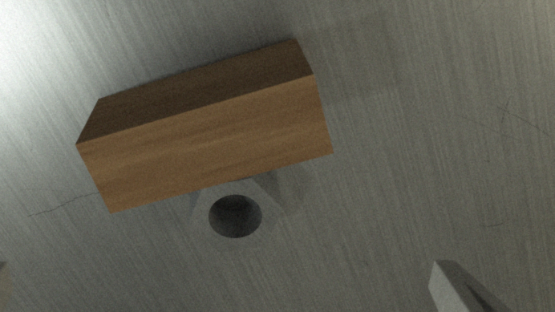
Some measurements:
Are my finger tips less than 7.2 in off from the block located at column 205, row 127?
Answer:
Yes.
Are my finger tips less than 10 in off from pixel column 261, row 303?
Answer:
Yes.
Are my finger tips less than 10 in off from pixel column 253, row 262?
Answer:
Yes.
